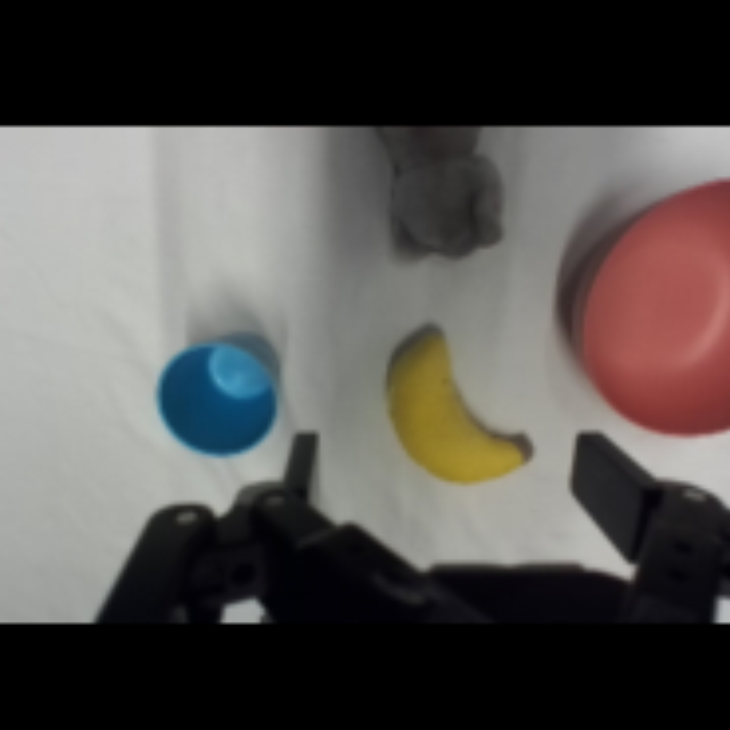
please estimate depth for the spot at (463, 380) Answer: around 39.0 cm
Give the depth of the yellow banana @ (447, 412) relative to the camera. Answer: around 35.8 cm
I need to know: is the spot at (653, 325) nearer the camera than the spot at (282, 514) is? Return a boolean. Answer: false
